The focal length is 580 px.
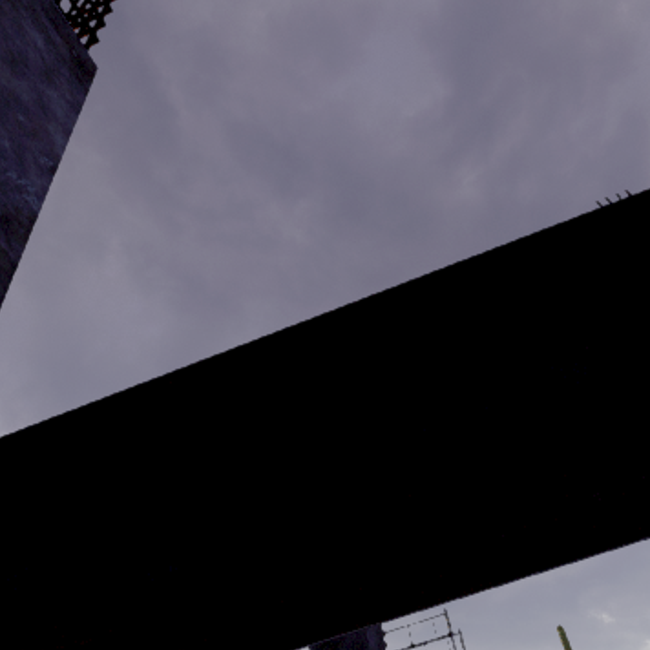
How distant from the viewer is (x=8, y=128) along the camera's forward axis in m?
3.25

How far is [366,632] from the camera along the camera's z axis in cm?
527

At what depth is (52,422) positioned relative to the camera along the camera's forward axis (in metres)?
1.03

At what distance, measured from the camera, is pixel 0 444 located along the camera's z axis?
1044 millimetres

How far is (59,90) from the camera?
13.0 ft

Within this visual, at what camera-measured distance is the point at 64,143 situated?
12.3ft
